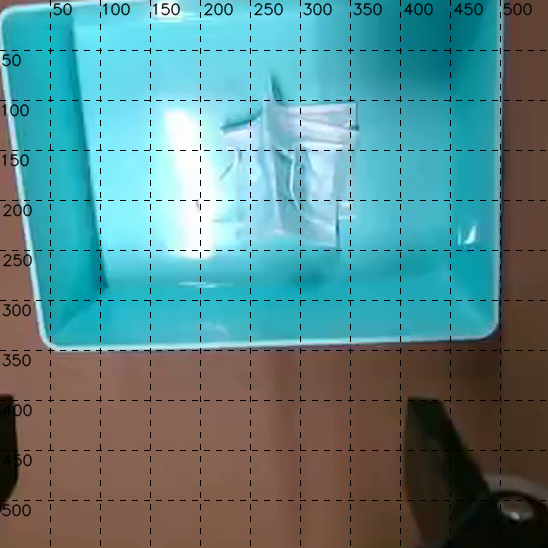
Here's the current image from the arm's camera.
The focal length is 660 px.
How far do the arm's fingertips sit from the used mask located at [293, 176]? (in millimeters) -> 387 millimetres
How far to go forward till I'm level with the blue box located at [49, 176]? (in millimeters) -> 334 millimetres
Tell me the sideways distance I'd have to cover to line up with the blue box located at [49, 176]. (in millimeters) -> 145 millimetres left
